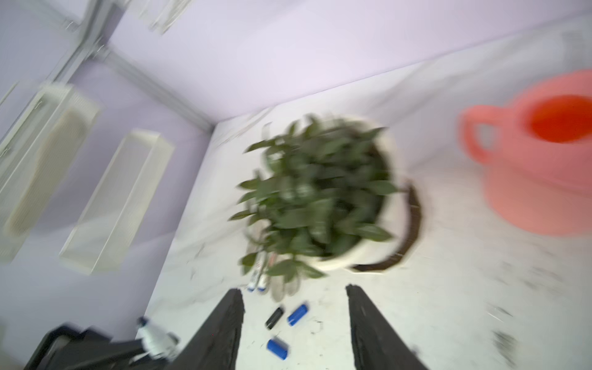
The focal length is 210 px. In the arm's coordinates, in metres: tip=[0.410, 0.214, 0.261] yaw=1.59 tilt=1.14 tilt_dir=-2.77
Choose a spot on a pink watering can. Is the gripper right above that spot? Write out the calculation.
Pink watering can: pixel (537, 161)
Where the gripper would land: (402, 308)
Offset right in the image ≈ 0.137 m
Offset up in the image ≈ 0.082 m
Image right, in the arm's axes = (cos(yaw), sin(yaw)) = (cos(1.59), sin(1.59)) = (-0.019, 1.000)
Image up, in the arm's axes = (-sin(yaw), cos(yaw)) = (-1.000, -0.019)
Move = offset right × image right + offset up × image up = 0.137 × (-0.019, 1.000) + 0.082 × (-1.000, -0.019) = (-0.085, 0.135) m
New position = tip + move = (0.410, 0.214) + (-0.085, 0.135) = (0.325, 0.349) m
Length of the move = √((-0.085)² + 0.135²) = 0.160 m
Lined up (within 0.02 m)? 0.160 ≥ 0.02, so no
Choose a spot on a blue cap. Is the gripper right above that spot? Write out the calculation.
Blue cap: pixel (274, 346)
Where the gripper would land: (402, 308)
Offset right in the image ≈ -0.199 m
Offset up in the image ≈ -0.045 m
Image right, in the arm's axes = (cos(yaw), sin(yaw)) = (cos(1.59), sin(1.59)) = (-0.019, 1.000)
Image up, in the arm's axes = (-sin(yaw), cos(yaw)) = (-1.000, -0.019)
Move = offset right × image right + offset up × image up = -0.199 × (-0.019, 1.000) + (-0.045) × (-1.000, -0.019) = (0.049, -0.198) m
New position = tip + move = (0.410, 0.214) + (0.049, -0.198) = (0.459, 0.016) m
Length of the move = √(0.049² + (-0.198)²) = 0.204 m
Lined up (within 0.02 m)? 0.204 ≥ 0.02, so no
